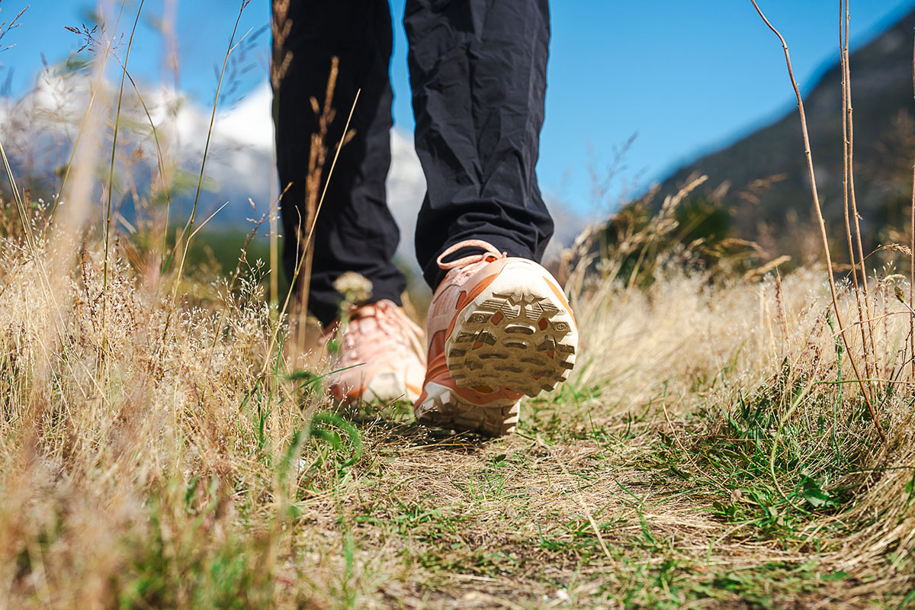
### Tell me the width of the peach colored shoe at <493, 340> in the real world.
11.7 centimeters

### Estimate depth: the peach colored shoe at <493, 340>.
56.7 centimeters

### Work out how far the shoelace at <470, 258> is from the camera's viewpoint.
62.3 centimeters

